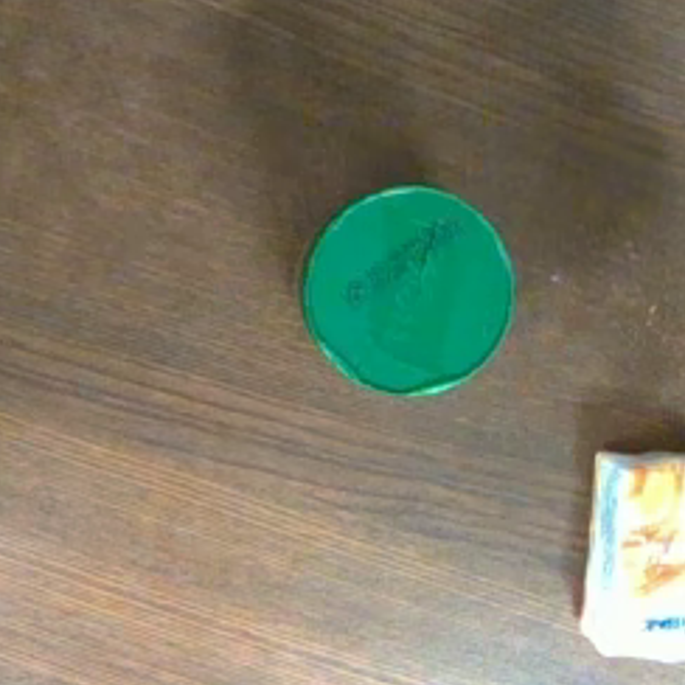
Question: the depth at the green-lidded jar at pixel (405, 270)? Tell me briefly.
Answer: In this image, the depth of the green-lidded jar at pixel (405, 270) is roughly 28.6cm.

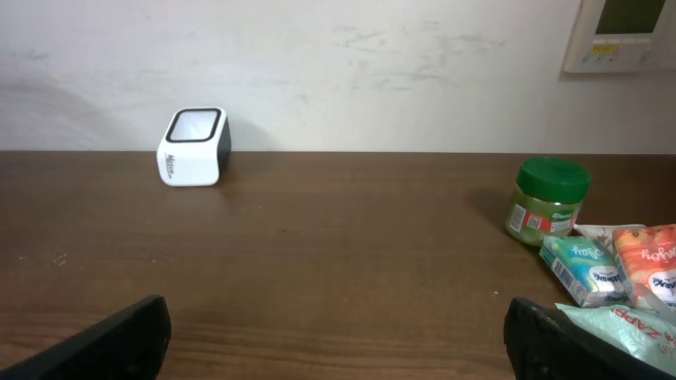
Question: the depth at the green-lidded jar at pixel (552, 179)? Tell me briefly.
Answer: In this image, the depth of the green-lidded jar at pixel (552, 179) is roughly 34.8cm.

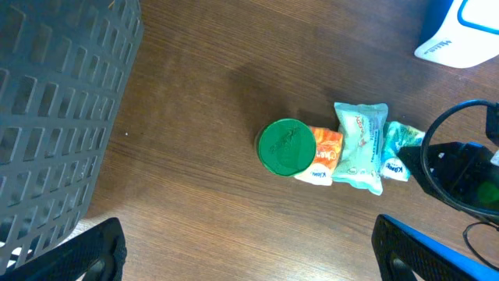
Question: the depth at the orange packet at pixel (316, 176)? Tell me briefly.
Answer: In this image, the depth of the orange packet at pixel (316, 176) is roughly 34.0cm.

